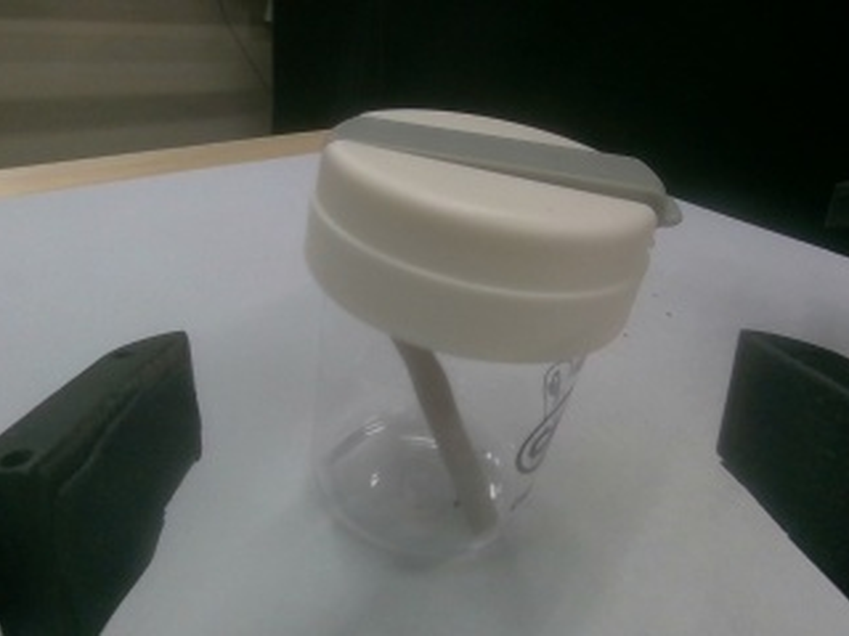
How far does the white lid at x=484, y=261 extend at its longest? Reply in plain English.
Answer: Maybe 2.9 inches.
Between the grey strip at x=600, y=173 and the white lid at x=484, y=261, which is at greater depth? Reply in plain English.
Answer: Probably the grey strip.
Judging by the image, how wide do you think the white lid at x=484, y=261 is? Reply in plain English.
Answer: Approximately 1.5 inches.
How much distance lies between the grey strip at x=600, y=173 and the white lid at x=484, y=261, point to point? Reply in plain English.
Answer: They're about 1.7 inches apart.
